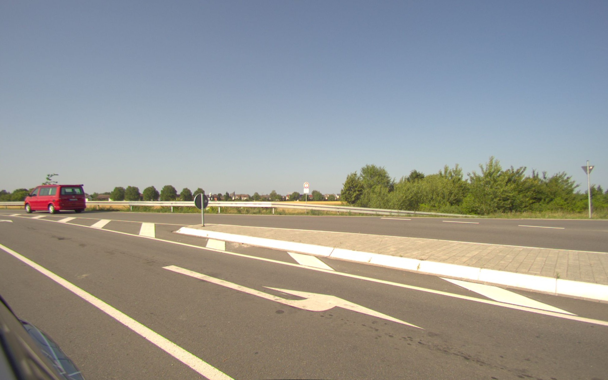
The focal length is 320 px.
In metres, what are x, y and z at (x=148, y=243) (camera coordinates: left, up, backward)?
(4.38, -1.54, -9.15)

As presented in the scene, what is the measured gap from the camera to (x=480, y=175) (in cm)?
3018

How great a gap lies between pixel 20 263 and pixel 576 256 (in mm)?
11433

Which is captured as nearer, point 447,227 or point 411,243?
point 411,243

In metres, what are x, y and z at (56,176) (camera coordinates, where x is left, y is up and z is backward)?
(29.27, 1.40, -38.04)

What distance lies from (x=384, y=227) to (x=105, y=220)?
14.3 metres

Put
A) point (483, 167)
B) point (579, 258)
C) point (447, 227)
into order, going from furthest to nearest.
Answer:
point (483, 167), point (447, 227), point (579, 258)

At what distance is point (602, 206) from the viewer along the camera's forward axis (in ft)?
103

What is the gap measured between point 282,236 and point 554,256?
20.4 ft

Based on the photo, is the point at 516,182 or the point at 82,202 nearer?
the point at 82,202

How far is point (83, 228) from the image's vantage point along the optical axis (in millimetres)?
13270

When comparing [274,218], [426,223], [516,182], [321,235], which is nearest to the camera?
[321,235]

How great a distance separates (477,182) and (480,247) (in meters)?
27.1

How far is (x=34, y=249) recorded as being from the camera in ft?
27.8

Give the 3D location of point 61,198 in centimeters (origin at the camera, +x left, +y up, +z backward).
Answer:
(1567, -62, -2086)

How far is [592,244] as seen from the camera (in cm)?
881

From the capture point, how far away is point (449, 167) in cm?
3655

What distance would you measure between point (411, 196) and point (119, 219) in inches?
1068

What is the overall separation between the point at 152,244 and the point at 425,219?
12540 millimetres

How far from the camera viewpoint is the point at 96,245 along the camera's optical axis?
29.7 feet

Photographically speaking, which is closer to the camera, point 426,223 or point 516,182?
point 426,223

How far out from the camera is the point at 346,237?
8.93 metres

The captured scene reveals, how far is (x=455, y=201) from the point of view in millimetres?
33081
